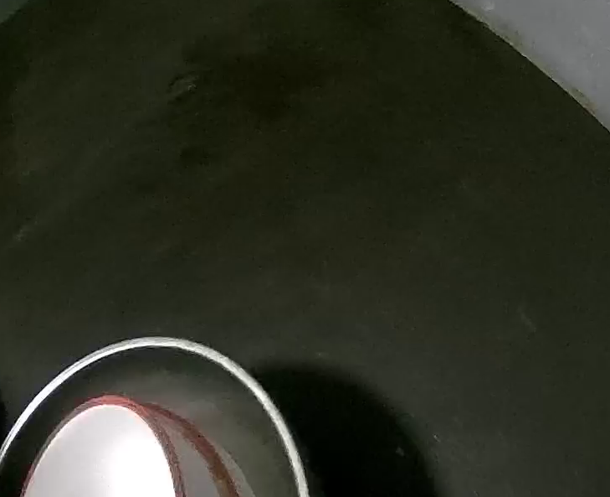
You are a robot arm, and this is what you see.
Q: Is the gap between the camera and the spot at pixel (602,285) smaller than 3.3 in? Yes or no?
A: No.
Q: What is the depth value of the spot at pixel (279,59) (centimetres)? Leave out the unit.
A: 31.9
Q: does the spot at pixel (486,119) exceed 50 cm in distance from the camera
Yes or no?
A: No.
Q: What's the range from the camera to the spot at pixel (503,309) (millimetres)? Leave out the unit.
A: 196
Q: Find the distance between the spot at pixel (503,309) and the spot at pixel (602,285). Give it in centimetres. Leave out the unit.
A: 3.4
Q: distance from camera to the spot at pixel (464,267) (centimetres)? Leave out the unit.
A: 21.0
